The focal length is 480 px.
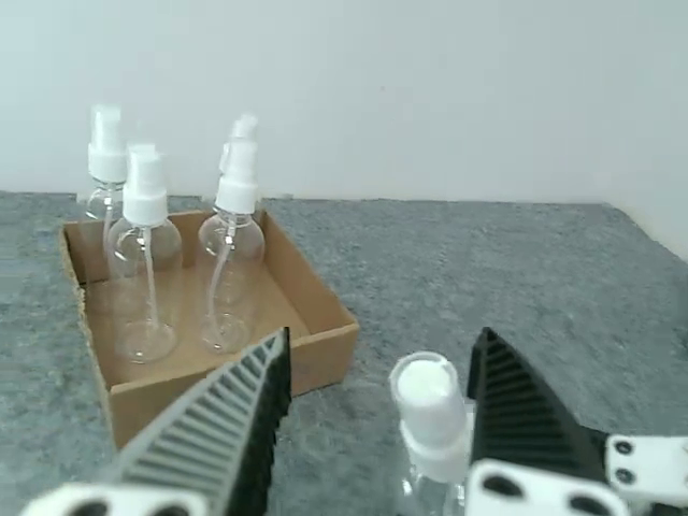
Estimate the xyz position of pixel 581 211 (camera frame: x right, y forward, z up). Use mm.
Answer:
(367, 751, 75)

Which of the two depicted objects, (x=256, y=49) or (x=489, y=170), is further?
(x=489, y=170)

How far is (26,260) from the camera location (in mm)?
379

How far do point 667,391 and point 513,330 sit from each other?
142 millimetres

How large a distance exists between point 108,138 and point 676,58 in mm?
756

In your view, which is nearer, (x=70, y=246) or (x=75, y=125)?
(x=70, y=246)

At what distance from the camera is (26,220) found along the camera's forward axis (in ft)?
1.375

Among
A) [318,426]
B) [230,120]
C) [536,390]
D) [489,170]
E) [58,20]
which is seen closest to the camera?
[536,390]

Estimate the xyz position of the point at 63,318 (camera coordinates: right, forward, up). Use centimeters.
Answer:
(-19.5, 34.0, -4.1)

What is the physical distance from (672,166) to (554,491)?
80.6 cm

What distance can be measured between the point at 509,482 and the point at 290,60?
47.1cm

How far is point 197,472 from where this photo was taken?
0.262 feet

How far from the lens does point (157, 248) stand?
28.5cm

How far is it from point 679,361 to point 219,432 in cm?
53.4

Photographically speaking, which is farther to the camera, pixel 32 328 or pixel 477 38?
pixel 477 38

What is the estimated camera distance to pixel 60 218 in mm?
433

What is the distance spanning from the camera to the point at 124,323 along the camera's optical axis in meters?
0.326

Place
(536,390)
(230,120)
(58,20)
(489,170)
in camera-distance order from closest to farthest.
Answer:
1. (536,390)
2. (58,20)
3. (230,120)
4. (489,170)

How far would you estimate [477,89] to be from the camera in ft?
1.914

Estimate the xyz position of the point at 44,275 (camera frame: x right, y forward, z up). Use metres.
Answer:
(-0.227, 0.371, -0.012)

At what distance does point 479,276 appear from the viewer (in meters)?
0.521

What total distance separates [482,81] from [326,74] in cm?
20.0

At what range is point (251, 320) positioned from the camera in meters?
0.366
